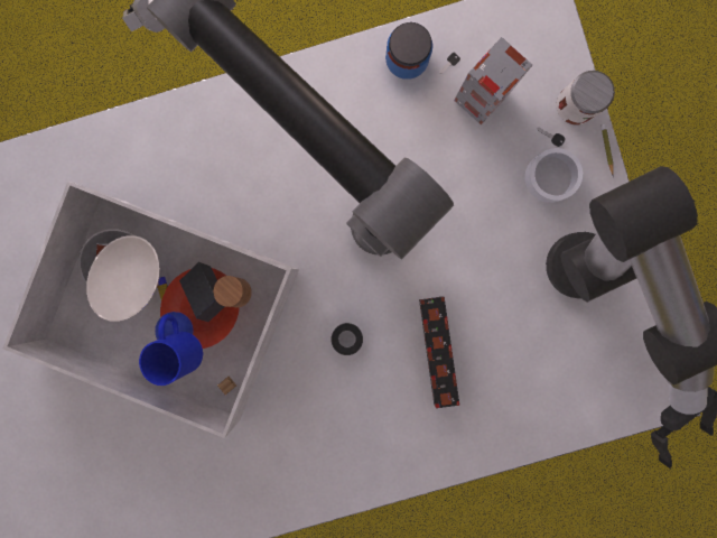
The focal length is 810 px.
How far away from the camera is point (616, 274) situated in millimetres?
1265

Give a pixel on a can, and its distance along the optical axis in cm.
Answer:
[585,98], 138.5 cm

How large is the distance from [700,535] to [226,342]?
1.651 metres

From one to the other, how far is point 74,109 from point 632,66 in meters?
1.659

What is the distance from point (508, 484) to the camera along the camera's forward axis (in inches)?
93.86

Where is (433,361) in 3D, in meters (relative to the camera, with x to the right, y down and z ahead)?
(0.133, 0.166, 1.453)

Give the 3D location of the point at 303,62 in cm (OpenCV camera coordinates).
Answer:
(-10.3, -38.4, 149.7)

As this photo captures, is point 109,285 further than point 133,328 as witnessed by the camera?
No

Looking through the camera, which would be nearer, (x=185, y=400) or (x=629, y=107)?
(x=185, y=400)

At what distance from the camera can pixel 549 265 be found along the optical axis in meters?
1.461

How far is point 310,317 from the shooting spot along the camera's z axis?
1.492 m

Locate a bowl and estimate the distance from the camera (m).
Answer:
[122,278], 1.372 m

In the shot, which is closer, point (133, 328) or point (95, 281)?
point (95, 281)

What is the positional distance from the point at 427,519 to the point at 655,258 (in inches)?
59.73

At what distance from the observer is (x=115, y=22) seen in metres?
2.402

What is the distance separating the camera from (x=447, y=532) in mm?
2383

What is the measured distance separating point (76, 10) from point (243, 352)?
145.3 centimetres

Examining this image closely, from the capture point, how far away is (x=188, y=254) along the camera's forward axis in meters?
1.490

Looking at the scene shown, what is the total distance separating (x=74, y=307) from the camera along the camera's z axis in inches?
58.65
